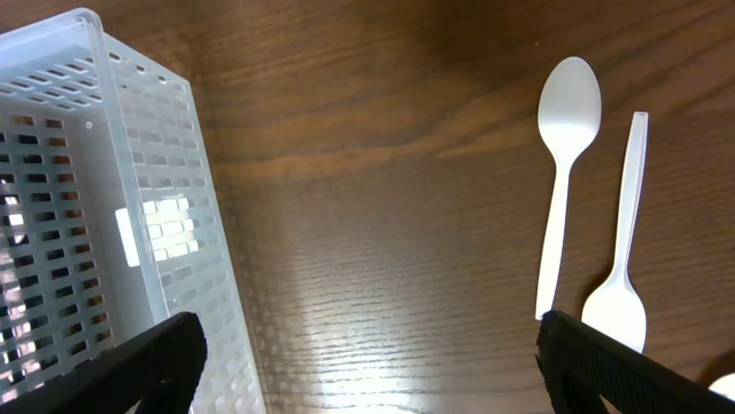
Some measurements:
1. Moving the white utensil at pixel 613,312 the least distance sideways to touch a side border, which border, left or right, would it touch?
right
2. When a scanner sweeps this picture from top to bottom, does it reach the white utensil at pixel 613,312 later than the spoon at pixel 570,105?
yes
